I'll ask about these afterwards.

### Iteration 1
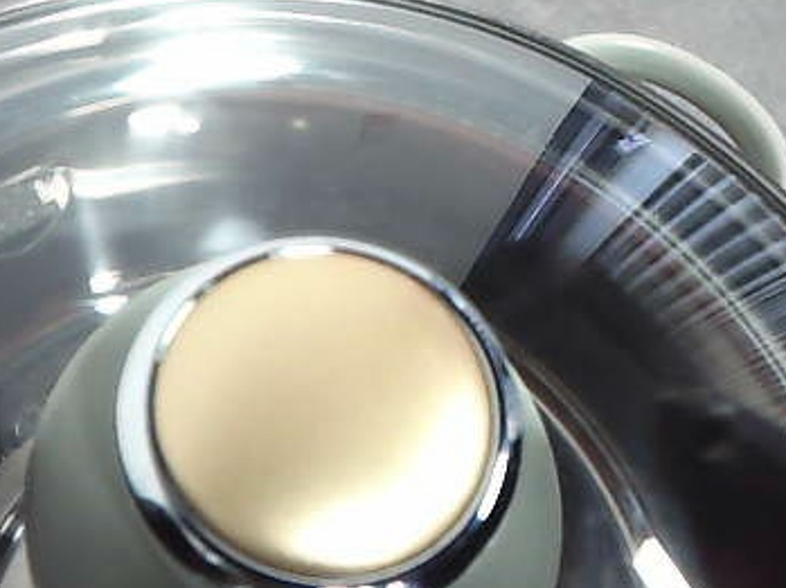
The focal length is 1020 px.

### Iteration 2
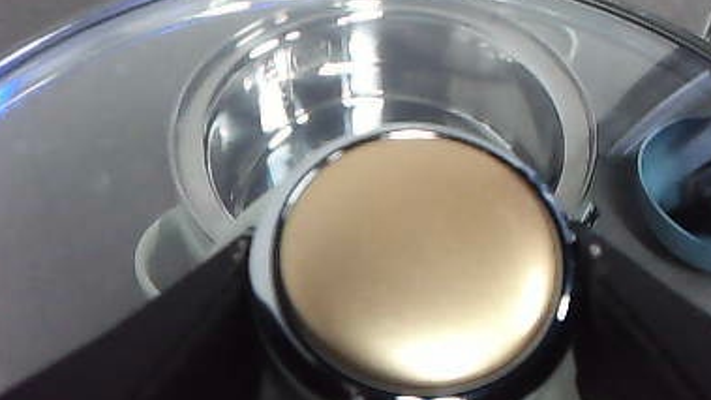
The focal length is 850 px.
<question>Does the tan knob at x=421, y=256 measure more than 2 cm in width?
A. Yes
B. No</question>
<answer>A. Yes</answer>
